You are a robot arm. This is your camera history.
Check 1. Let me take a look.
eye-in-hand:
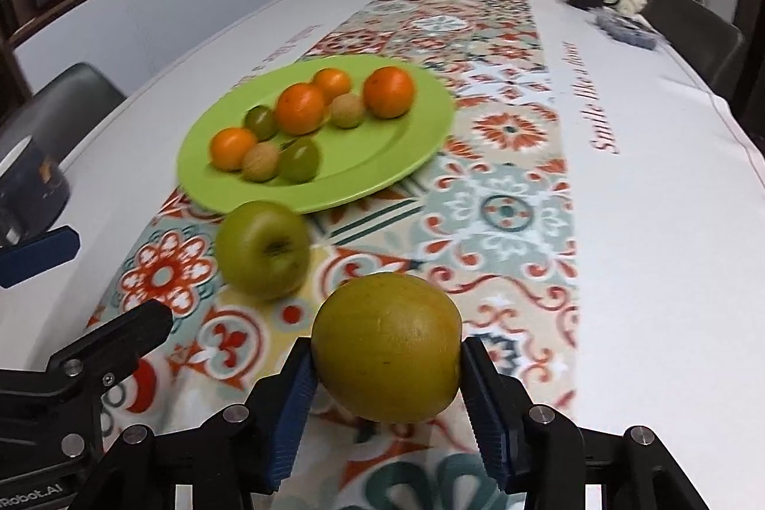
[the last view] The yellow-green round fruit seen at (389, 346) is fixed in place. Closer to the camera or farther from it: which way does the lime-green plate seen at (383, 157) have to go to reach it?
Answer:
Closer
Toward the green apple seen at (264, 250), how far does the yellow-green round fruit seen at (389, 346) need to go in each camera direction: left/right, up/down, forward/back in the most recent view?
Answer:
Left: 5.7 cm, up: 2.5 cm, forward: 6.4 cm
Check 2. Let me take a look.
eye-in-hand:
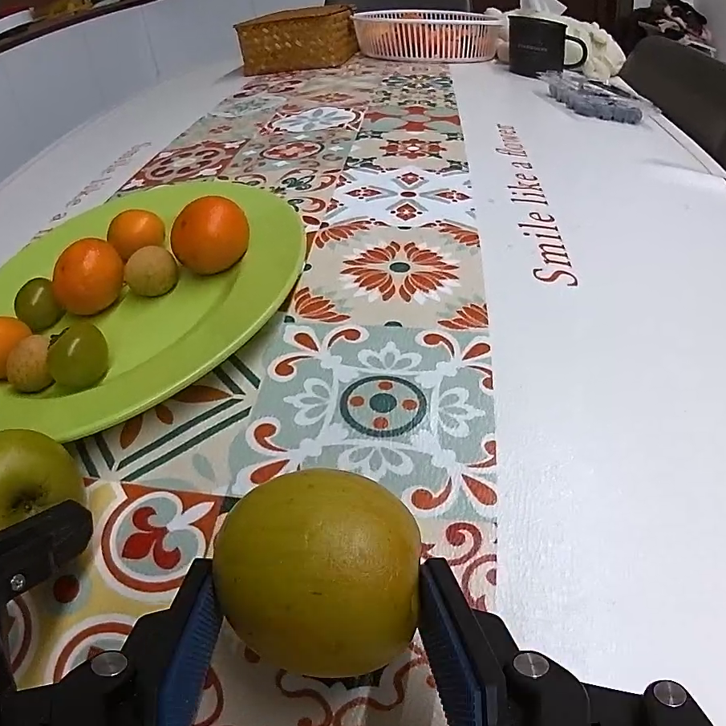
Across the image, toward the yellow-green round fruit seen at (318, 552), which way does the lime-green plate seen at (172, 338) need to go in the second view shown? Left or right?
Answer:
Right
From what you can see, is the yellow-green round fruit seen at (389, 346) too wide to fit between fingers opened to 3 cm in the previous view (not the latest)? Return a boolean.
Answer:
True
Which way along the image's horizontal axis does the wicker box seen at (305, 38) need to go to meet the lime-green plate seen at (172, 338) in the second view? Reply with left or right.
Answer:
Left
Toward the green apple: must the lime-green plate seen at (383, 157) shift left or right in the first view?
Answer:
Left
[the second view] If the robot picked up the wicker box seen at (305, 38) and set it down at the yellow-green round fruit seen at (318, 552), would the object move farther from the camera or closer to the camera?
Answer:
Closer
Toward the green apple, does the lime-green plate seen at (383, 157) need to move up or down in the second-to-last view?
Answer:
Down
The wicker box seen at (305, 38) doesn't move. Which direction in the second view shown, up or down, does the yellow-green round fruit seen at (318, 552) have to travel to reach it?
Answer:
Up
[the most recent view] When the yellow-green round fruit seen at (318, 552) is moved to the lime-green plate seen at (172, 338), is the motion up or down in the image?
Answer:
Up
